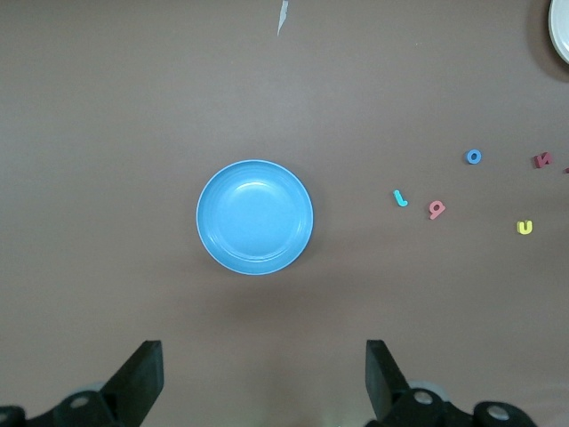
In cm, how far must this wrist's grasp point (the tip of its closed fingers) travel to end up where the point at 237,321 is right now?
49.4

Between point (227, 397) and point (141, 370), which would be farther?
point (227, 397)

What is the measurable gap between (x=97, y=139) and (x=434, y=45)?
58.8 centimetres

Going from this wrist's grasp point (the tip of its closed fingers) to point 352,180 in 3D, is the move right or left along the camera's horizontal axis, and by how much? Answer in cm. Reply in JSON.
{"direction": "right", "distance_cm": 12.4}

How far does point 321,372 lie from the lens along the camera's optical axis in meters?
0.65

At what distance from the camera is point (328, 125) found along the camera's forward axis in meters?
0.59

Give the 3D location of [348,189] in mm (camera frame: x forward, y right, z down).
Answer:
(605, 107, -50)

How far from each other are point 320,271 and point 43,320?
0.51 m

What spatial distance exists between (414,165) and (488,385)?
0.46 meters

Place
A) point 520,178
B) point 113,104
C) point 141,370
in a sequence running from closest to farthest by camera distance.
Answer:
point 141,370 < point 113,104 < point 520,178

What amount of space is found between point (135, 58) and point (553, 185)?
75.8 centimetres

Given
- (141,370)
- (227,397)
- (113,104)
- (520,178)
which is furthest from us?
(227,397)

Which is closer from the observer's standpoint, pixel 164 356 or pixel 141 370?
pixel 141 370

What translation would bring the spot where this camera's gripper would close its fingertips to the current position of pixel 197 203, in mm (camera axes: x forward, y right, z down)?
(404, -137, -86)

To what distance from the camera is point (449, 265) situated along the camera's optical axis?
24.85 inches

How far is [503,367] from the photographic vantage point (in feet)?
2.18

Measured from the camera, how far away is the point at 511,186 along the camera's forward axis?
2.012ft

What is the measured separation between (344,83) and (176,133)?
0.29 metres

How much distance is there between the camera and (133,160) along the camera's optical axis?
58.5cm

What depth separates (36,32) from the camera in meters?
0.55

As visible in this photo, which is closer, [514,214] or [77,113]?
[77,113]

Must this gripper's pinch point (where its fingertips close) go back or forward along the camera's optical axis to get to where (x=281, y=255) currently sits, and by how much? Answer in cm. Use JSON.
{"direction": "forward", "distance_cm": 44.0}

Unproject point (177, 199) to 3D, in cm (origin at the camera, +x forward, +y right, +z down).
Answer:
(59.7, -19.1, -3.1)

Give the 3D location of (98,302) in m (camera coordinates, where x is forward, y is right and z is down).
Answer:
(0.620, -0.343, 0.153)

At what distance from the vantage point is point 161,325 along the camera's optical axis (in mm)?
630

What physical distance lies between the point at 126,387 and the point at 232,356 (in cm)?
56.7

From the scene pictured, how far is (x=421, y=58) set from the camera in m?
0.57
